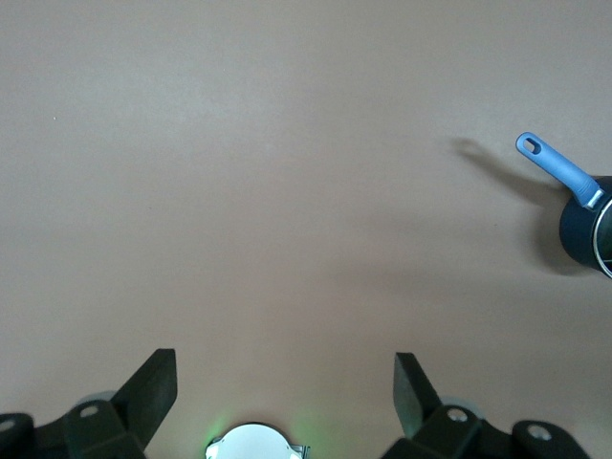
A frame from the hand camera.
Operator: How far off is the spot at (x=464, y=313) from whoever took this picture? Use centimeters. Number only.
Robot: 67.0
Operator: Find the depth of the spot at (x=149, y=267). Use centimeters. Number only.
Robot: 65.2
Operator: Which is further into the scene, the spot at (x=450, y=86) or the spot at (x=252, y=373)?
Robot: spot at (x=252, y=373)
Operator: the depth at the spot at (x=66, y=235)? Use centimeters. Number only.
Robot: 64.0
Operator: Is the spot at (x=370, y=251) at less than 30 centimeters from the camera? Write 1 for yes and 0 for no.
Robot: 0
Operator: Please report the distance between the lens and the spot at (x=418, y=59). Use centimeters. Number only.
Robot: 58.8
Operator: Give the 3D distance separating the spot at (x=370, y=251) and the spot at (x=450, y=86). Use centimeters. Number only.
Robot: 30.1
